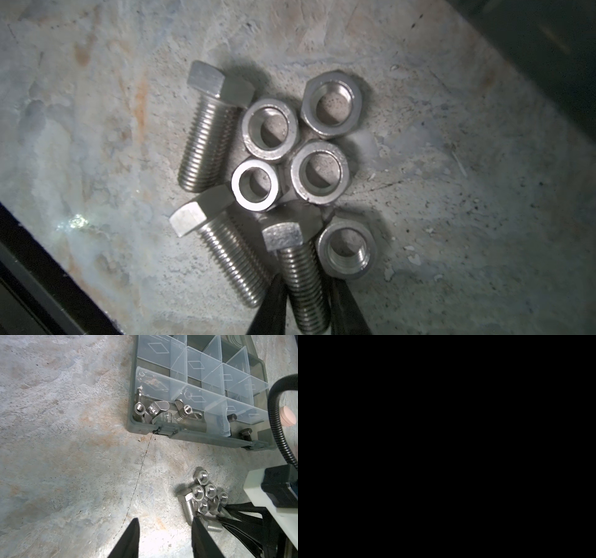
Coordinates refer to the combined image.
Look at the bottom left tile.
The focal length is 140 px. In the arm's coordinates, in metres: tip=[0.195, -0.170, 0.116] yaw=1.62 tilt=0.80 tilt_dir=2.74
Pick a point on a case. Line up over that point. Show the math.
Case: pixel (195, 437)
Going straight down, the gripper lands at: (130, 502)
Offset right in the picture ≈ 0.089 m
Offset up in the picture ≈ 0.088 m
Picture right, in the arm's axes = (cos(yaw), sin(yaw)) = (cos(1.62), sin(1.62)) = (-0.049, 0.999)
Picture up, in the arm's axes = (-sin(yaw), cos(yaw)) = (-0.999, -0.049)
Move = offset right × picture right + offset up × picture up = 0.089 × (-0.049, 0.999) + 0.088 × (-0.999, -0.049) = (-0.092, 0.085) m
Goal = tip + move = (0.195, -0.170) + (-0.092, 0.085) = (0.103, -0.085) m
Distance to move = √((-0.092)² + 0.085²) = 0.125 m
Lined up to begin with (within 0.02 m)? 0.125 ≥ 0.02, so no
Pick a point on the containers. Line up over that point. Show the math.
Containers: pixel (212, 370)
Going straight down, the gripper lands at: (130, 502)
Offset right in the picture ≈ 0.130 m
Offset up in the picture ≈ 0.211 m
Picture right, in the arm's axes = (cos(yaw), sin(yaw)) = (cos(1.62), sin(1.62)) = (-0.049, 0.999)
Picture up, in the arm's axes = (-sin(yaw), cos(yaw)) = (-0.999, -0.049)
Move = offset right × picture right + offset up × picture up = 0.130 × (-0.049, 0.999) + 0.211 × (-0.999, -0.049) = (-0.217, 0.120) m
Goal = tip + move = (0.195, -0.170) + (-0.217, 0.120) = (-0.022, -0.050) m
Distance to move = √((-0.217)² + 0.120²) = 0.248 m
Lined up to begin with (within 0.02 m)? 0.248 ≥ 0.02, so no
